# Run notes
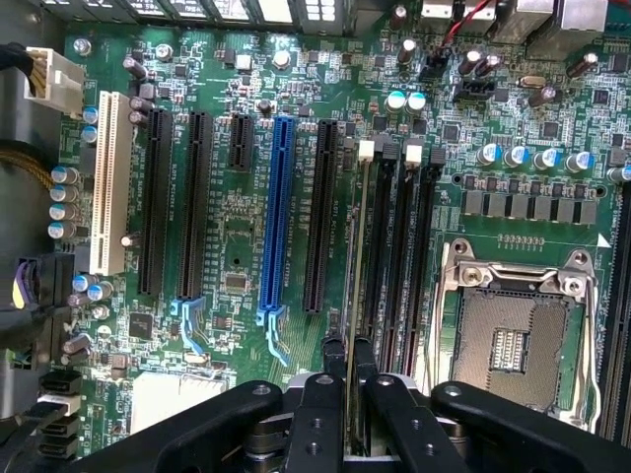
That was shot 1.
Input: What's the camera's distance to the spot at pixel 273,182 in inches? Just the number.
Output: 7.1
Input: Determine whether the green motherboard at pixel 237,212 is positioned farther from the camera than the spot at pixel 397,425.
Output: yep
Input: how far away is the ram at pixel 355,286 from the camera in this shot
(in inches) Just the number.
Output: 7.2
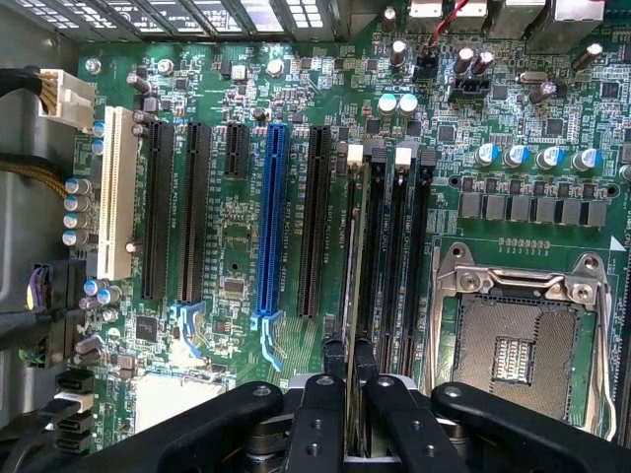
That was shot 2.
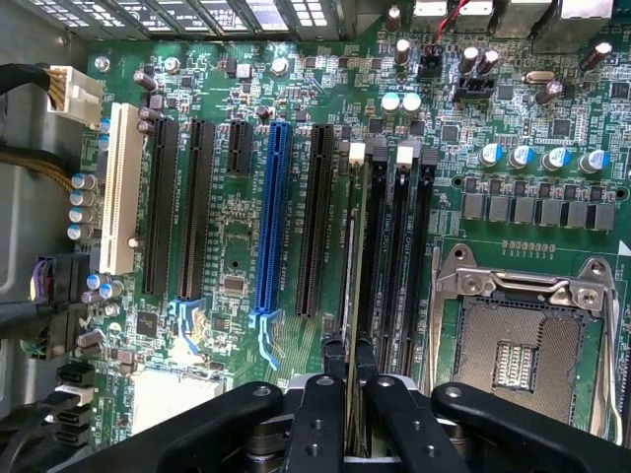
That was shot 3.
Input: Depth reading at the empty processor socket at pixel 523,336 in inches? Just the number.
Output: 6.7
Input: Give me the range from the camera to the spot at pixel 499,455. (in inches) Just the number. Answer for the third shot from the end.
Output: 3.6
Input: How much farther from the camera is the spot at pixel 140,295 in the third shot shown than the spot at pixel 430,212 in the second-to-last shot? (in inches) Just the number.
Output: 1.1
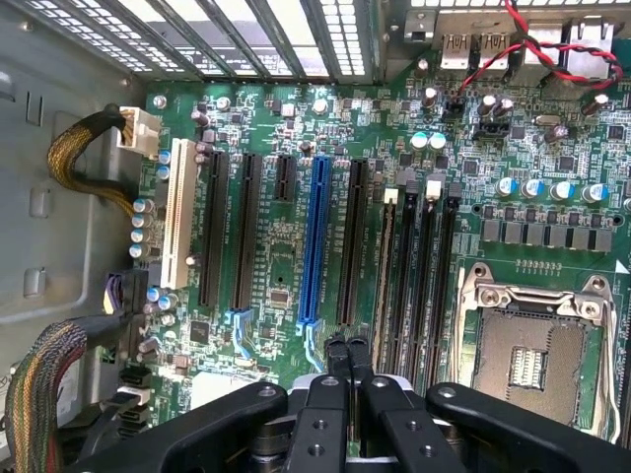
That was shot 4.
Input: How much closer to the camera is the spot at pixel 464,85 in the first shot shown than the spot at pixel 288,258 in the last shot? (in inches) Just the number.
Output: 1.9
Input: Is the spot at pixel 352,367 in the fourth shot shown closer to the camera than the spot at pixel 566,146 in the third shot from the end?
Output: yep
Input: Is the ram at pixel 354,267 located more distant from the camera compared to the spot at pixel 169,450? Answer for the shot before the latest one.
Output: yep
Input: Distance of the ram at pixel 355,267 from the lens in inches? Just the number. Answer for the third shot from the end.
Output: 7.2
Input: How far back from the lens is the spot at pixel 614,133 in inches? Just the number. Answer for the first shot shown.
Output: 7.0
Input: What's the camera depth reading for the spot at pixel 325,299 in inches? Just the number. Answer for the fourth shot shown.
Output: 8.6
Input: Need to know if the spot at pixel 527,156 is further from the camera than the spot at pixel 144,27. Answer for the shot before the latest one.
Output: nope
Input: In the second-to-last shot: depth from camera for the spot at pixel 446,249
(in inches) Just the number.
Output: 6.9
